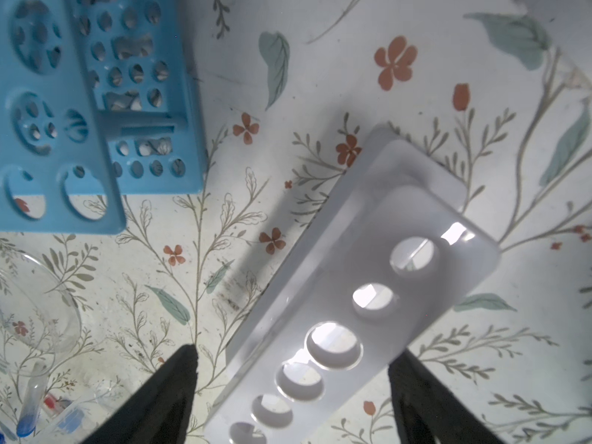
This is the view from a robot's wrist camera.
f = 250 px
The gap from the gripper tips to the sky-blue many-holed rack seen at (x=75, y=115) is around 10.0 cm.
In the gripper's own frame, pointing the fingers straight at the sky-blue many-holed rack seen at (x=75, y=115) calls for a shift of 6.0 cm left and 7.9 cm up.
